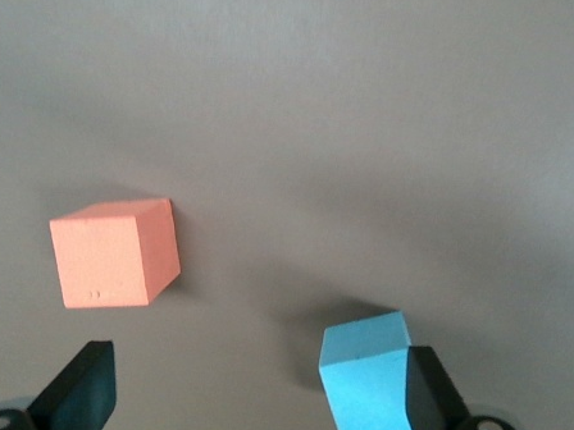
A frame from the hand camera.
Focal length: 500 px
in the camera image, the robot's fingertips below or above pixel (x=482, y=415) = above
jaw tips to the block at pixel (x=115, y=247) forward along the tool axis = 15.4 cm
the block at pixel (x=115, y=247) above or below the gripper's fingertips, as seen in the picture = above
